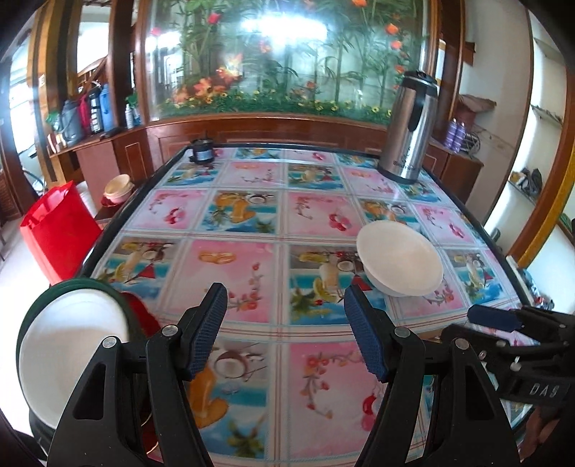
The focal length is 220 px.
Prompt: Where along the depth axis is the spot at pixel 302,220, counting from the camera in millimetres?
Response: 369 millimeters

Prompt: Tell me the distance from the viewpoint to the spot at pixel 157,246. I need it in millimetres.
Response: 302 millimeters

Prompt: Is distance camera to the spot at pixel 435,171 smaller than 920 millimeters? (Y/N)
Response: N

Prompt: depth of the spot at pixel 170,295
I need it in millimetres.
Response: 243 millimeters

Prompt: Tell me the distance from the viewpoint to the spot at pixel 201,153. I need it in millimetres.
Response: 508 millimeters

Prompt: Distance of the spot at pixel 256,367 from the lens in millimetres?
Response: 189 millimeters

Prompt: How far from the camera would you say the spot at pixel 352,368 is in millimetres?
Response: 190 millimeters

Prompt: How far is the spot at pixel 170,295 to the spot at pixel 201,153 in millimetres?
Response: 393 millimeters

